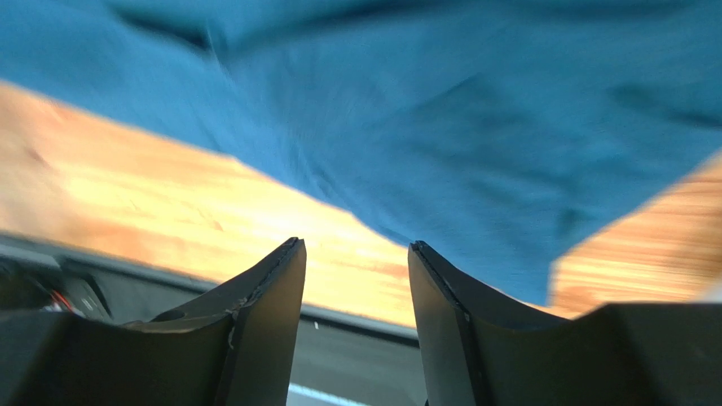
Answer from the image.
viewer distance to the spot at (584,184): 19.6 centimeters
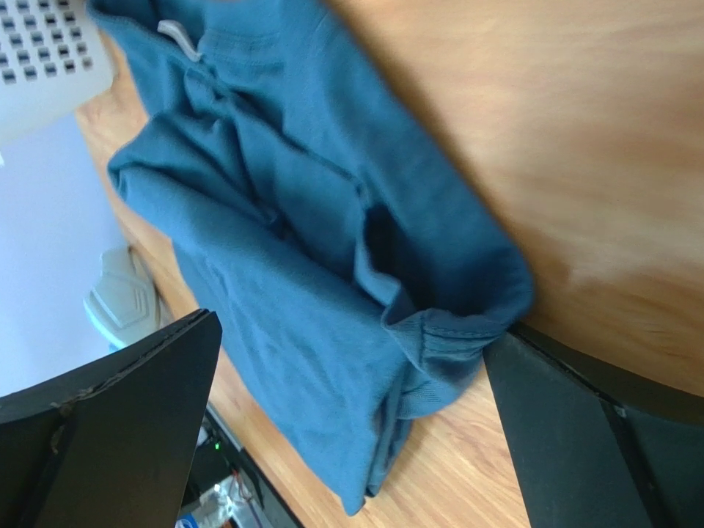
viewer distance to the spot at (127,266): 68.5 centimeters
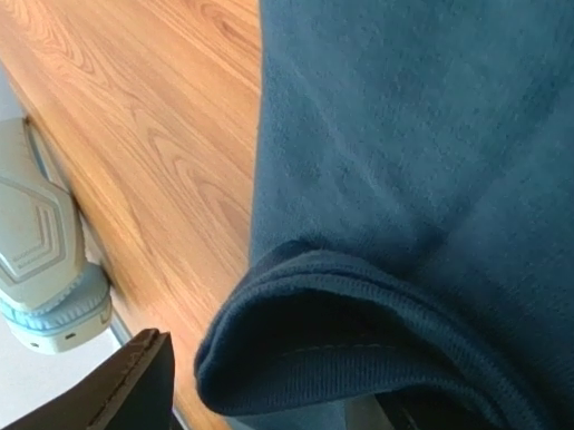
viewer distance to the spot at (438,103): 9.3 centimeters
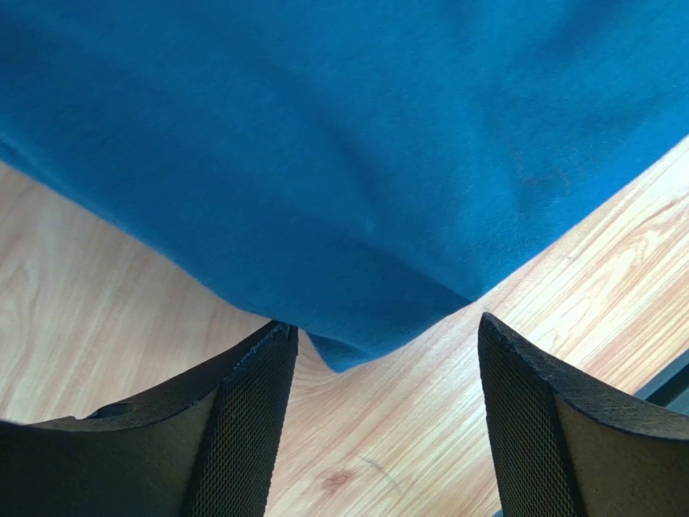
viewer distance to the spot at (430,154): 12.3 centimeters
